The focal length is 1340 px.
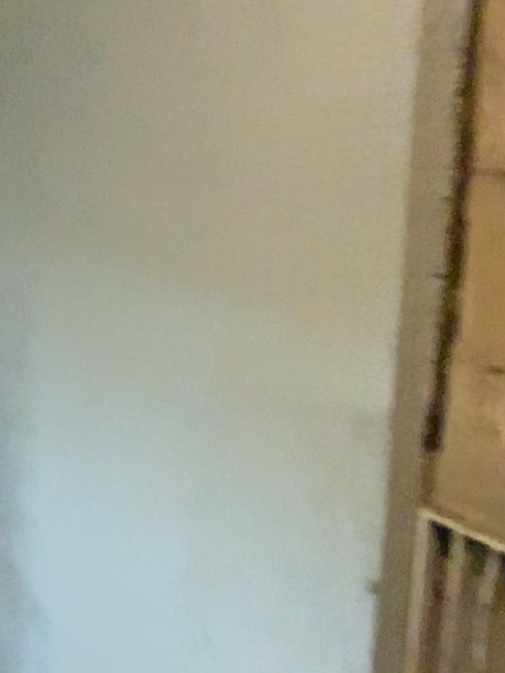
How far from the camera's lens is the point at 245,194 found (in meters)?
1.67

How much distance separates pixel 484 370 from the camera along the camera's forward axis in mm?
1378

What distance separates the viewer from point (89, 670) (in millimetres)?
2253

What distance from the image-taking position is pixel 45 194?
2.28 m

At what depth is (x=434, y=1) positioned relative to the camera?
1329 millimetres

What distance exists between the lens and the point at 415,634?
1.46 m

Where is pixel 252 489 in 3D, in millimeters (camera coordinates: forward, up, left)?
(1709, -195, 0)

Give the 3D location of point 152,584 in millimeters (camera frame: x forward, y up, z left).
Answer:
(2006, -368, 149)

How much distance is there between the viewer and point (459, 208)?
1388 mm

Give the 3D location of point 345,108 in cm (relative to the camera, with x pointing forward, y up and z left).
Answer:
(146, 25, -10)

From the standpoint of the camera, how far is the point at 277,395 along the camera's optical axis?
164 centimetres

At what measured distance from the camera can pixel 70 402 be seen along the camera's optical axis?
2242 mm
